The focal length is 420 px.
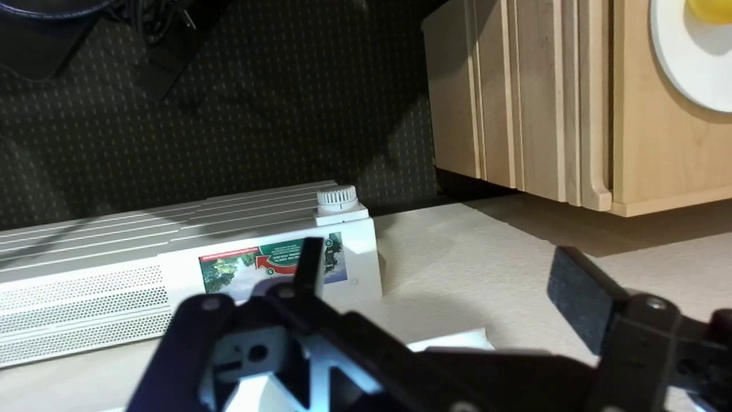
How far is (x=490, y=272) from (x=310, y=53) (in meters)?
0.79

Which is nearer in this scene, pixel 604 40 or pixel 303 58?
pixel 604 40

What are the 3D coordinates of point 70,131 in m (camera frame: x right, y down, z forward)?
(-0.766, -0.200, 1.091)

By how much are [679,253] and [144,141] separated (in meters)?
1.22

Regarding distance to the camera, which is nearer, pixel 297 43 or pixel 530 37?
pixel 530 37

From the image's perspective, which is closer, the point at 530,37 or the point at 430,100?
the point at 530,37

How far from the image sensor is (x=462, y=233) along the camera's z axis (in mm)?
925

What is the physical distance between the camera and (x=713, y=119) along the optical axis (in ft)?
1.83

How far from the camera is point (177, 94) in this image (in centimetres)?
111.6

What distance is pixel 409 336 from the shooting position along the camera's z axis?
53.7cm

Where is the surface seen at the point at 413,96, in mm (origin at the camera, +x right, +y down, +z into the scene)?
(139, -327, 1226)

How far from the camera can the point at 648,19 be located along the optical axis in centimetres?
50.9

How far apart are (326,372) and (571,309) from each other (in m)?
0.09

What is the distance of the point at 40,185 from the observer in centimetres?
110.8

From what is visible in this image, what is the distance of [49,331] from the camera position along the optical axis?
57.5 cm

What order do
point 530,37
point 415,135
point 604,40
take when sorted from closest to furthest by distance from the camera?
point 604,40 < point 530,37 < point 415,135

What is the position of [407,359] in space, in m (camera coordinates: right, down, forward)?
(0.008, 0.030, 0.084)

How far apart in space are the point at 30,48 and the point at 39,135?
869 millimetres

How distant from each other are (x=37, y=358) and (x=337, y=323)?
685 mm

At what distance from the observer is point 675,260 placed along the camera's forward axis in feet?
2.17

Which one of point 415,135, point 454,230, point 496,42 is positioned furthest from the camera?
point 415,135

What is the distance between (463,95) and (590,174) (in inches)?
17.19

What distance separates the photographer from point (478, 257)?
0.77 m
